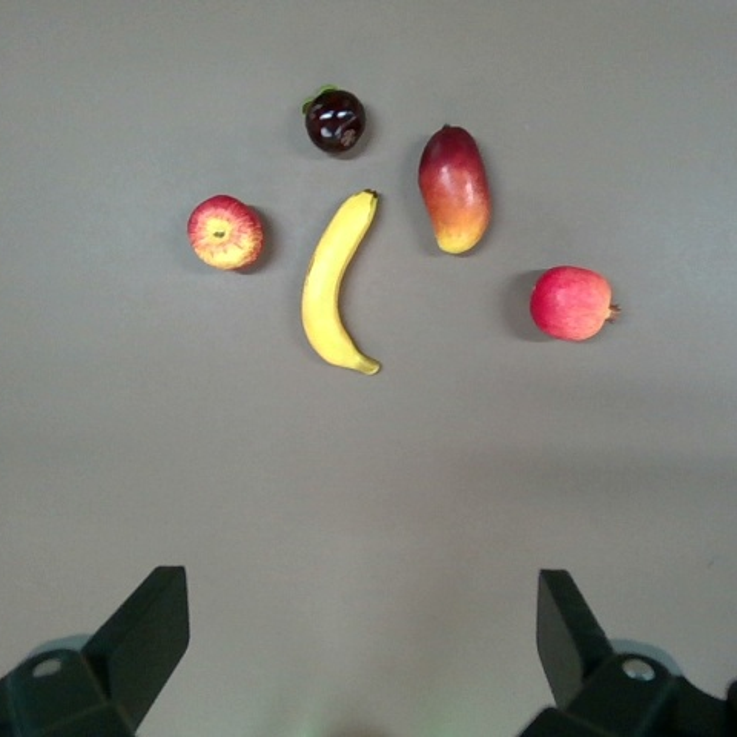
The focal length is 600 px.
With the camera turning leftward, would whatever is at the centre of the current view leave the shot earlier or later than the apple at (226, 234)?
Earlier.
If a grasp were aimed at the exact centre of this view, on which side of the gripper would the apple be, right or left?
Left.
